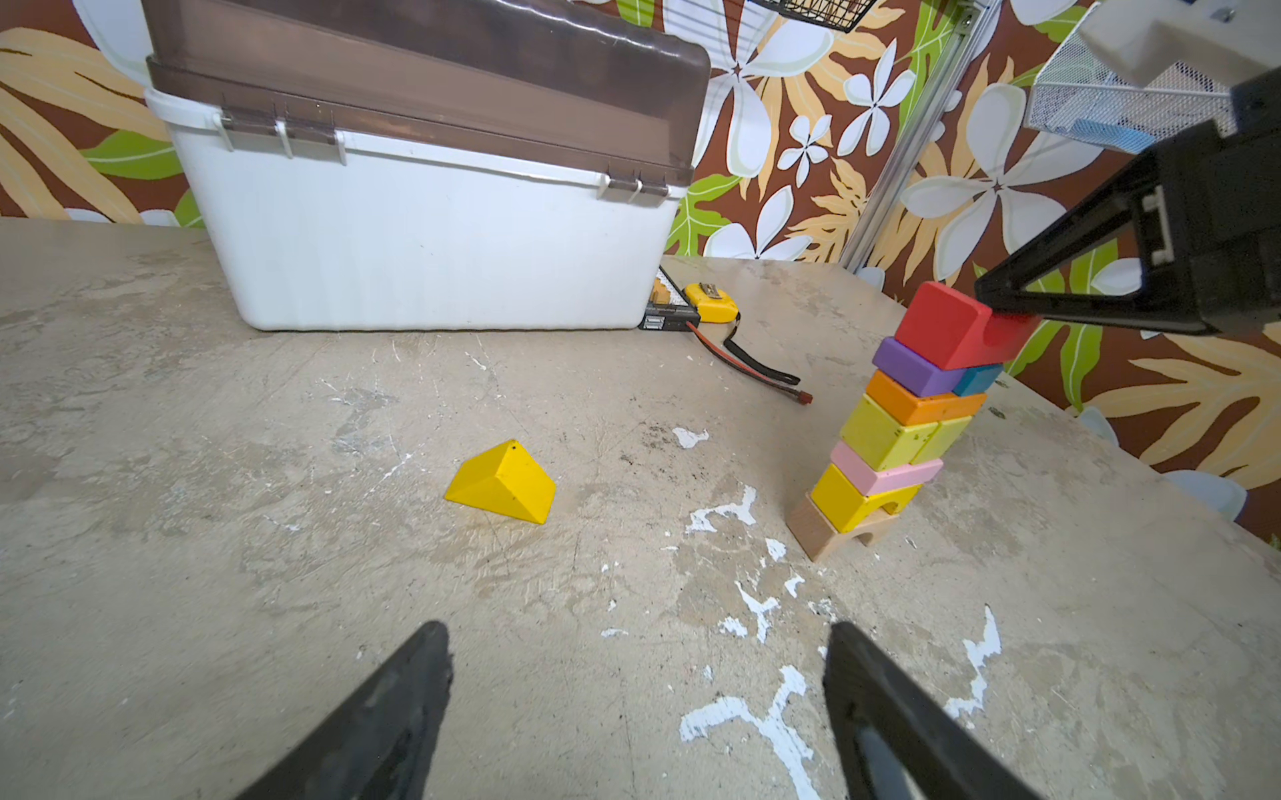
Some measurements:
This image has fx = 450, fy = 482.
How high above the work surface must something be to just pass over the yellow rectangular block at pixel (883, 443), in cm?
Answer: It reaches 10.2 centimeters.
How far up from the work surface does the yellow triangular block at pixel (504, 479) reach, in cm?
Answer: Its top is 3.0 centimeters up.
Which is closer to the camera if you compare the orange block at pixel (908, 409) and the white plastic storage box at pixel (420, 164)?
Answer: The orange block is in front.
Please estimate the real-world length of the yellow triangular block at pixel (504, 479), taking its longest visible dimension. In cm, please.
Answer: I'd guess 5.5 centimeters.
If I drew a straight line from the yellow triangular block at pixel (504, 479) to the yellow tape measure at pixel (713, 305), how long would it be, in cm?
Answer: approx 32.2 centimeters
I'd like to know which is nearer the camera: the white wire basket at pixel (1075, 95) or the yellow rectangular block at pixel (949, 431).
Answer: The yellow rectangular block.
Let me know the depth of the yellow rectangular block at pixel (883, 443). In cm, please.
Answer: Close to 23.6 centimeters.
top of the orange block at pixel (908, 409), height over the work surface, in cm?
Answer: Its top is 11.9 centimeters up.
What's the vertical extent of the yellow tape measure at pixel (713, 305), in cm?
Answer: Its top is 2.4 centimeters up.
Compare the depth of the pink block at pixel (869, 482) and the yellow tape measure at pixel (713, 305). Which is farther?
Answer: The yellow tape measure, I'd say.
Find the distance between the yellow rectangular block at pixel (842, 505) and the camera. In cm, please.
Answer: About 26.1 centimeters from the camera.
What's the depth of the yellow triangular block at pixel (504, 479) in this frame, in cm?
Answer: Approximately 24.0 centimeters.
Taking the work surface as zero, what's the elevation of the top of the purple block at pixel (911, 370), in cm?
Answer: Its top is 13.3 centimeters up.
